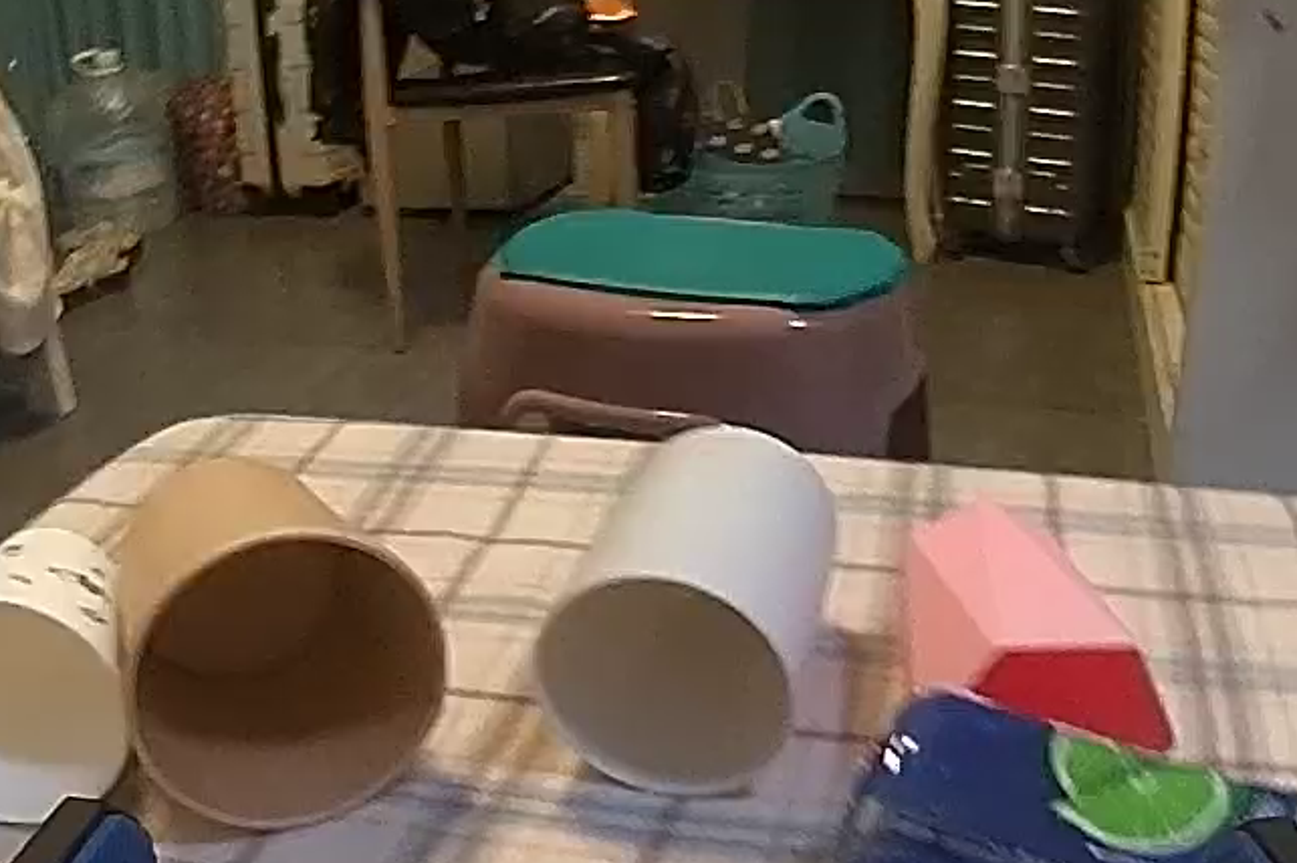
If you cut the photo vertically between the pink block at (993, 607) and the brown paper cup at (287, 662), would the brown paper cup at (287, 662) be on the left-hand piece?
Yes.
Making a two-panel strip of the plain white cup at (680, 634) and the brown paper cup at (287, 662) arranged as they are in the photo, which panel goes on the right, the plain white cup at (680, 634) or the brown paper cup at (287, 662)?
The plain white cup.
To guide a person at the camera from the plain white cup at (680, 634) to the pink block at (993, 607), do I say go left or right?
Right.
